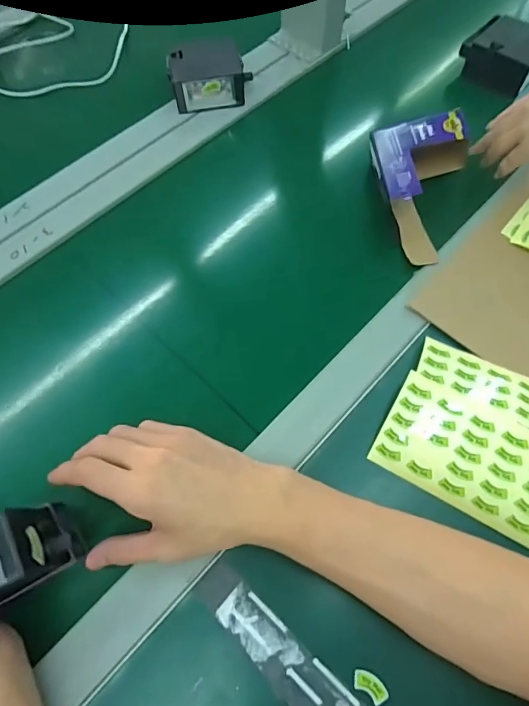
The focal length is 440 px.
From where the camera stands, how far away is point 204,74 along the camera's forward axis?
53.5 centimetres

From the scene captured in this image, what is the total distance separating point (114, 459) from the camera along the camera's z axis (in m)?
0.31

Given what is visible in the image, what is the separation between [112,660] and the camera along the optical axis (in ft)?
1.00

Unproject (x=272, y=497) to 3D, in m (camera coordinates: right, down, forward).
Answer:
(0.006, 0.100, 0.305)

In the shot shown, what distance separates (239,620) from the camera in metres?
0.31

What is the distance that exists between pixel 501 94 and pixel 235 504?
608 millimetres

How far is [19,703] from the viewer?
10.21 inches

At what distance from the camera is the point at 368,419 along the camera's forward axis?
1.215ft

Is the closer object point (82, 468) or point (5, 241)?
point (82, 468)

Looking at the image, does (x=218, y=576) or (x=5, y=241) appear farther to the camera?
(x=5, y=241)

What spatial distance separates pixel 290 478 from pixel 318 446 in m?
0.06

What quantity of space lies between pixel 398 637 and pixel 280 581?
0.286ft

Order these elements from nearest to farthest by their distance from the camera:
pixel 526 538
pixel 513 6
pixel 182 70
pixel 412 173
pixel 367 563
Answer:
pixel 367 563 < pixel 526 538 < pixel 412 173 < pixel 182 70 < pixel 513 6

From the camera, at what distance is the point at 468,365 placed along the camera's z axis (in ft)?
1.24

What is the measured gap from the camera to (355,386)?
0.39 m

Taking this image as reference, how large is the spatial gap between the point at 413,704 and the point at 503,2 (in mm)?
1744

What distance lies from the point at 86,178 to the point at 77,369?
481 mm

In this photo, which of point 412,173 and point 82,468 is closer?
point 82,468

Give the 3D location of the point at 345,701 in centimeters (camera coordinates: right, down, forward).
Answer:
(5.4, 23.1, 29.1)

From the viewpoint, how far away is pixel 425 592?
0.880 feet

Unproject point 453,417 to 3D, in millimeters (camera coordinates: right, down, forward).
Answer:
(151, 52, 351)

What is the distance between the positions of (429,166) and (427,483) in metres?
0.36

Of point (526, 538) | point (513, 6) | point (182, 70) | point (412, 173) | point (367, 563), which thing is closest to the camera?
point (367, 563)
